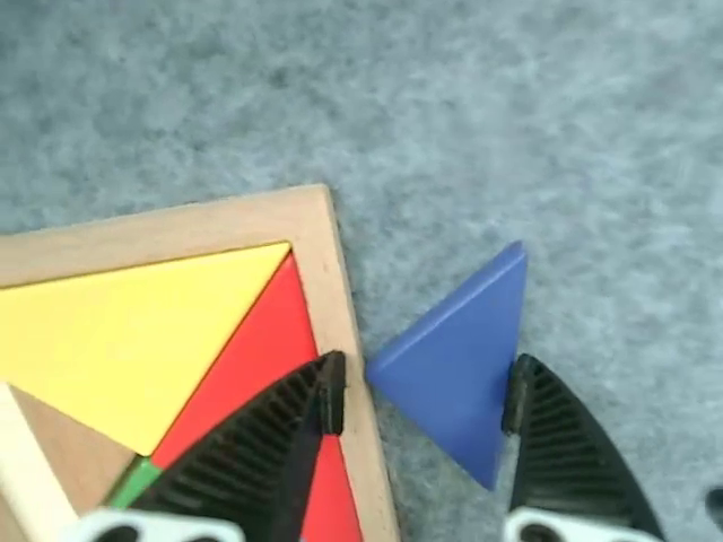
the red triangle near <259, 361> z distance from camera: 12 cm
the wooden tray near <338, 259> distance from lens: 11 cm
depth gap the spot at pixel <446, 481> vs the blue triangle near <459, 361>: 3 cm
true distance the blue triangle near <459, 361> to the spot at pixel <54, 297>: 9 cm
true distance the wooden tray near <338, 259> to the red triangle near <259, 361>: 3 cm
